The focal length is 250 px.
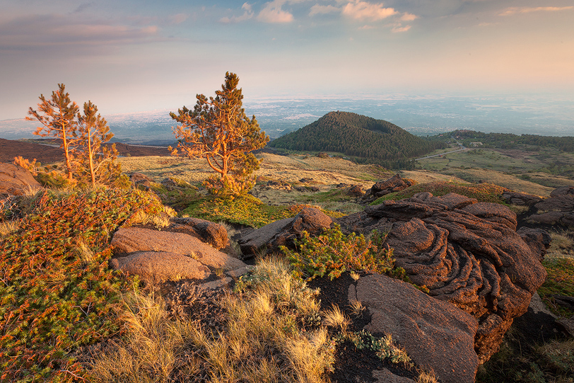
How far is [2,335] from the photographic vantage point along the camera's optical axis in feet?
11.7

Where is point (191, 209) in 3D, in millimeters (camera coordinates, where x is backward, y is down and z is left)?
(-17359, 1291, 6823)

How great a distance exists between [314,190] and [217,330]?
36.3 m

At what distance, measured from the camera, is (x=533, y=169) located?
75624mm

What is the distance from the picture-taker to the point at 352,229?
8387 mm

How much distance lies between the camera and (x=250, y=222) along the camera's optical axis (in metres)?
13.7

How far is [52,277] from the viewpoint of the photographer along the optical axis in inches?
175

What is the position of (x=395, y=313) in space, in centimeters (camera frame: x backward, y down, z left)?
(-446, 221, -196)

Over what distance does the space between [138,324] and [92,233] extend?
10.2ft

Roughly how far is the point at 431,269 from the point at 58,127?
78.9 ft

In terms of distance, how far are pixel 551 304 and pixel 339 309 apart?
5830 mm

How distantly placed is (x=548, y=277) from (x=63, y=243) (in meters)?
12.7

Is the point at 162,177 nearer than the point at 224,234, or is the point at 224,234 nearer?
the point at 224,234

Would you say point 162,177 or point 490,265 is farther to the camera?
point 162,177

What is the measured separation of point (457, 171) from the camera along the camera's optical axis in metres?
72.3

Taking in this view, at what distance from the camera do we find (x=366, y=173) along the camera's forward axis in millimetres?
76773

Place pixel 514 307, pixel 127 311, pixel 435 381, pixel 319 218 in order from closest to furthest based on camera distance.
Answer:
pixel 435 381
pixel 127 311
pixel 514 307
pixel 319 218

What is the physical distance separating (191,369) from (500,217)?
32.0 feet

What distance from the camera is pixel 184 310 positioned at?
4.43 metres

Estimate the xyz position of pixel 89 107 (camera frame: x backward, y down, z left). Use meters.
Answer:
(-17.95, -6.16, 14.67)

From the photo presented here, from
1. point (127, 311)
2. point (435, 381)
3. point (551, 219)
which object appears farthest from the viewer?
point (551, 219)

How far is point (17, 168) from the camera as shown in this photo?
17.5 m
